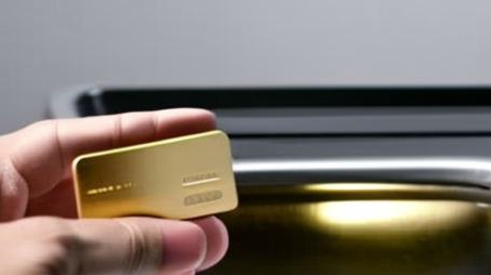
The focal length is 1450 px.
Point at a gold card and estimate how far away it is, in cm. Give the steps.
Position in the image: (157, 179)
Edges: (75, 187), (231, 172)
Span in the image = sqrt((231 - 75)^2 + (187 - 172)^2) = 157 px
Real span: about 5.7 cm
Depth = focal length * real span / span in the image = 1450 * 5.7 / 157 = 52.6 cm
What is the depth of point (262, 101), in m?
0.71
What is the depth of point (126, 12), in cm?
72.9
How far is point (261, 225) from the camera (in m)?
0.62
